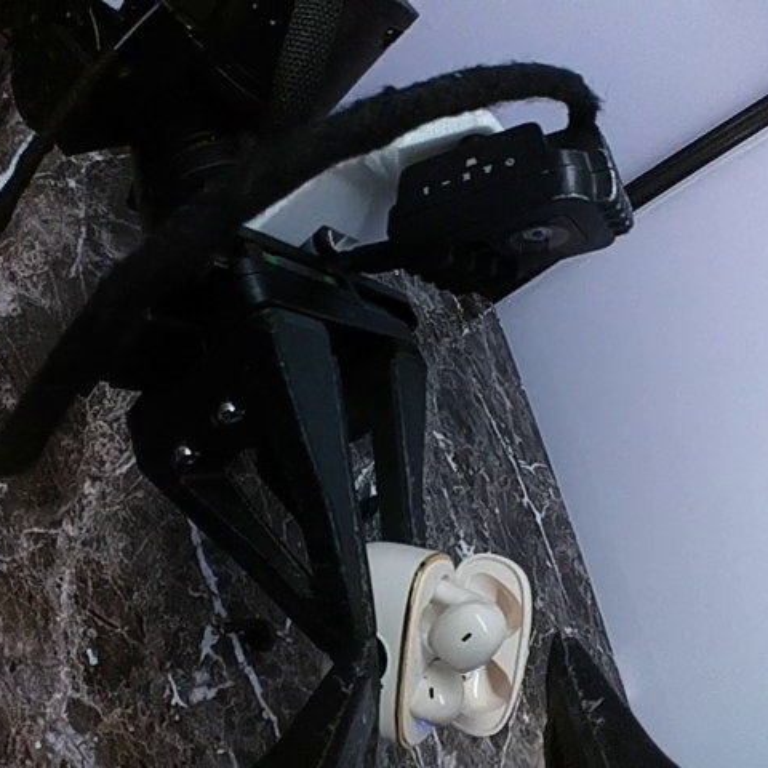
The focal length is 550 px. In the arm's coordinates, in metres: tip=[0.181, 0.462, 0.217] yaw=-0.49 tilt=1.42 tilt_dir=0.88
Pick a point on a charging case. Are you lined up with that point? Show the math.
Charging case: at (407, 575)
Where the gripper would land if it went straight down: (107, 725)
Error right in the picture ≈ 0.000 m
Error up in the picture ≈ 0.026 m
Picture right, in the arm's axes = (cos(yaw), sin(yaw)) = (cos(-0.49), sin(-0.49)) = (0.882, -0.471)
Picture up, in the arm's axes = (-sin(yaw), cos(yaw)) = (0.471, 0.882)
Move = error right * picture right + error up * picture up = 0.000 * (0.882, -0.471) + 0.026 * (0.471, 0.882) = (0.012, 0.023) m
Target = tip + move = (0.181, 0.462) + (0.012, 0.023) = (0.193, 0.485) m
Length of the move = sqrt(0.012^2 + 0.023^2) = 0.026 m
Lined up (within 0.02 m)? 0.026 >= 0.02, so no
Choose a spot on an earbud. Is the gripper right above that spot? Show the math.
Earbud: at (436, 704)
Where the gripper would land if it went straight down: (107, 725)
Error right in the picture ≈ 0.021 m
Error up in the picture ≈ 0.002 m
Picture right, in the arm's axes = (cos(yaw), sin(yaw)) = (cos(-0.49), sin(-0.49)) = (0.882, -0.471)
Picture up, in the arm's axes = (-sin(yaw), cos(yaw)) = (0.471, 0.882)
Move = error right * picture right + error up * picture up = 0.021 * (0.882, -0.471) + 0.002 * (0.471, 0.882) = (0.019, -0.008) m
Target = tip + move = (0.181, 0.462) + (0.019, -0.008) = (0.200, 0.454) m
Length of the move = sqrt(0.019^2 + (-0.008)^2) = 0.021 m
Lined up (within 0.02 m)? 0.021 >= 0.02, so no
